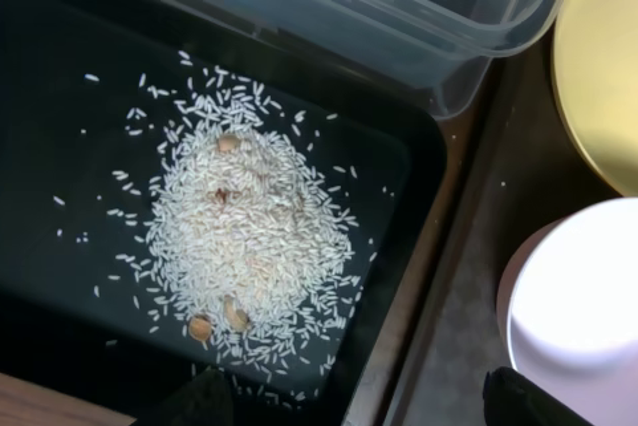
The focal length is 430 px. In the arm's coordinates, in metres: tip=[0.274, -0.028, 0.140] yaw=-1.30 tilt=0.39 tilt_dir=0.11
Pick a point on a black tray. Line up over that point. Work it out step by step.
Black tray: at (20, 320)
Spot straight below the gripper: (335, 281)
Offset right in the picture ≈ -0.175 m
Offset up in the picture ≈ -0.023 m
Picture right, in the arm's axes = (cos(yaw), sin(yaw)) = (cos(-1.30), sin(-1.30)) = (0.267, -0.964)
Picture up, in the arm's axes = (-sin(yaw), cos(yaw)) = (0.964, 0.267)
Move = offset right · picture right + offset up · picture up = -0.175 · (0.267, -0.964) + (-0.023) · (0.964, 0.267) = (-0.069, 0.163) m
New position = tip + move = (0.274, -0.028) + (-0.069, 0.163) = (0.205, 0.135) m
Distance to move = √((-0.069)² + 0.163²) = 0.177 m
Already lined up (within 0.02 m)? 0.177 ≥ 0.02, so no
